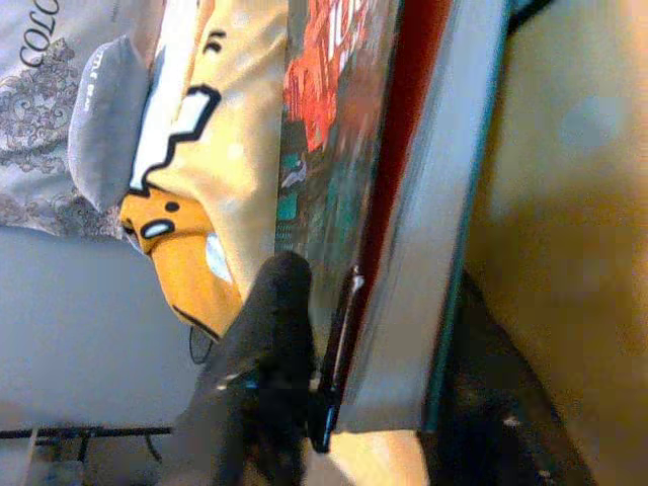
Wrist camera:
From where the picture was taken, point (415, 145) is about 64 mm away.
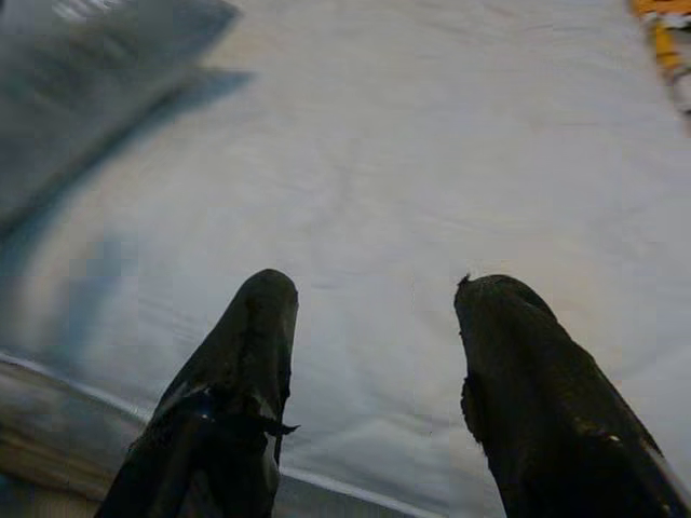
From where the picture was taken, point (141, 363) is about 337 mm away.
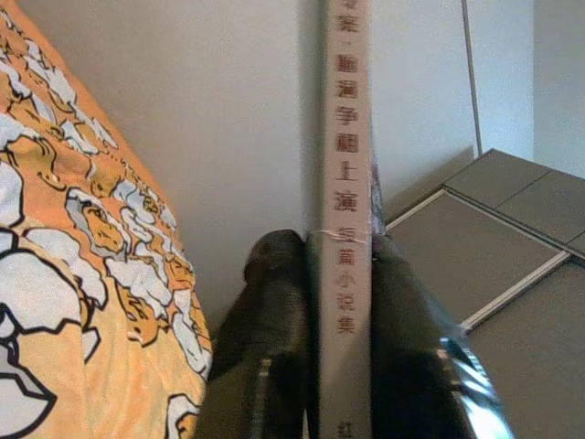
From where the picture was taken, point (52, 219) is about 527 mm away.
